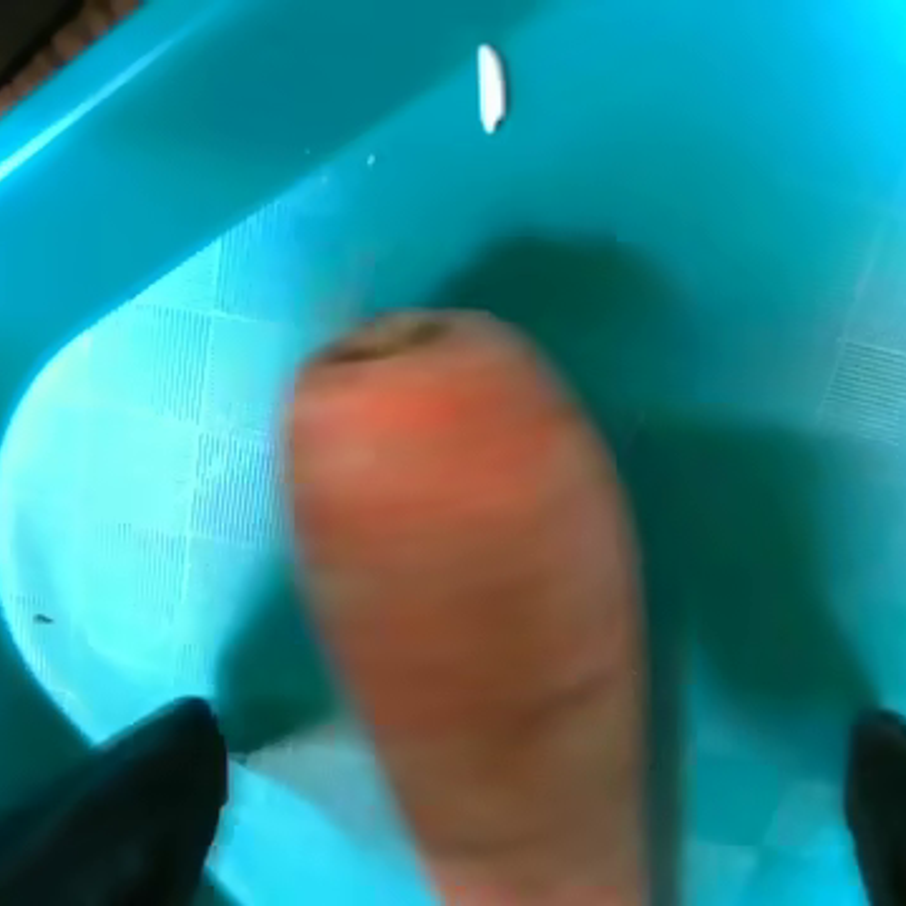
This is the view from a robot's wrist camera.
Question: whats the distance to the carrot at (474, 605) from the gripper fingers
In inches, please. Digits only.
Answer: 1.2

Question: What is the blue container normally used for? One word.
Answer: Holding

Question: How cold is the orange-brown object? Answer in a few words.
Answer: Can't tell from a photo

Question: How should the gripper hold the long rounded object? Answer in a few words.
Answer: Gently, by its sides

